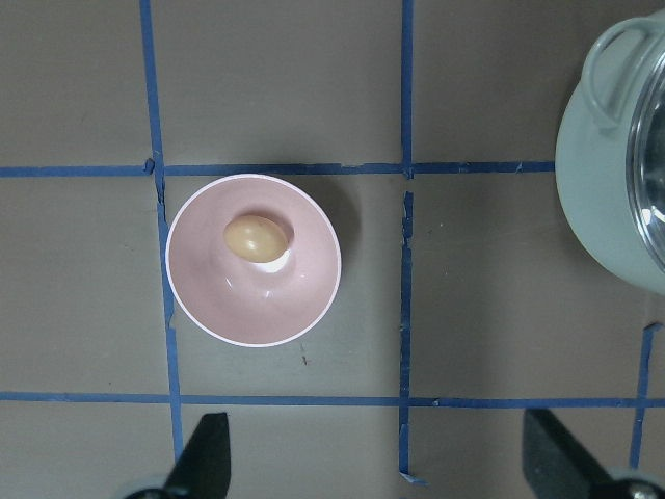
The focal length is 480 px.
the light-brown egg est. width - 2.3 inches.
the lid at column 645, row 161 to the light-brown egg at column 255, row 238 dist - 12.2 inches.
